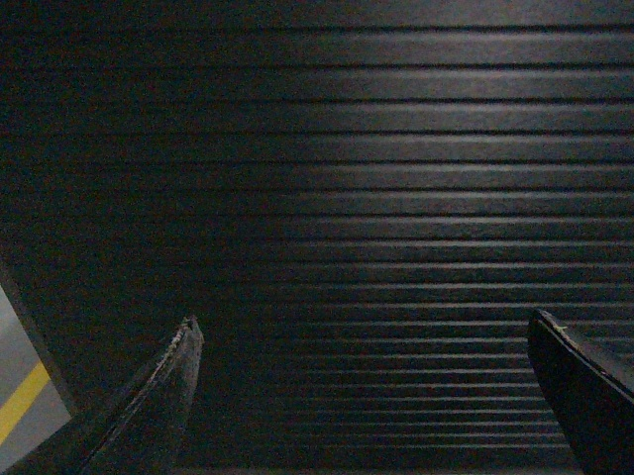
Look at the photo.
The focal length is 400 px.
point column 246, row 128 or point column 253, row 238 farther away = point column 253, row 238
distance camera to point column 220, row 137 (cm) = 29.4
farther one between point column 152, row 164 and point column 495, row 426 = point column 495, row 426
